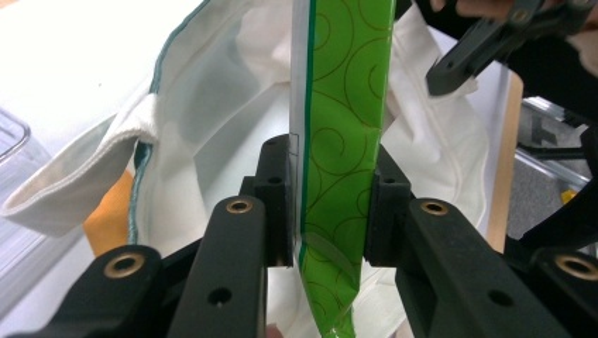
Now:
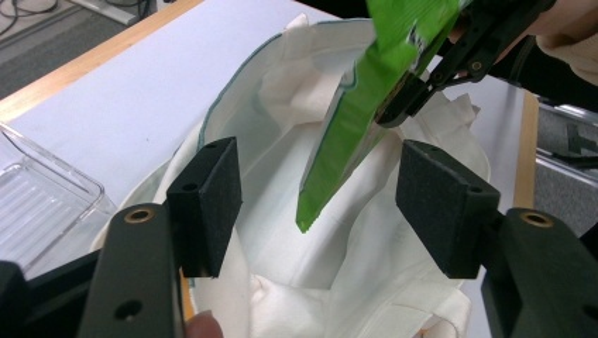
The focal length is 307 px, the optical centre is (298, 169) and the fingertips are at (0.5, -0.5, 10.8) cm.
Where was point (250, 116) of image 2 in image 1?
[225, 65]
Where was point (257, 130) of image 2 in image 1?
[232, 82]
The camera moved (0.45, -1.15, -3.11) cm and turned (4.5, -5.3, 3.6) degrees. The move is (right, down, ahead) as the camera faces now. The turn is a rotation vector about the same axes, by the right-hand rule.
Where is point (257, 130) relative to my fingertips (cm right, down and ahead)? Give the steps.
In image 1: (232, 82)
Lens distortion: small
With the camera's turn undone = (232, 82) rotated by (-4.5, 5.3, -3.6) degrees = (258, 112)
Parallax in y = 112 - 130 = -18 px
Pixels from centre = 112 - 169 = -57 px
Depth = (focal length * move down - pixels from centre * move ahead) / parallax = (307 * (-1.15) - (-57) * (-3.11)) / (-18) = (-353.05 - 177.27) / (-18) = -530.32 / (-18) = 29.5 cm
Right of the camera = (x - centre x) * depth / focal length = (257 - 298) * 29.5 / 307 = -3.9 cm
Down from the camera = (y - centre y) * depth / focal length = (130 - 169) * 29.5 / 307 = -3.7 cm
From the fingertips = (right, down, depth) - fingertips = (-3.9, -3.7, 29.5) - (0.5, -0.5, 10.8) = (-4.4, -3.2, 18.7) cm
Would closing now pinch that exact spot? no
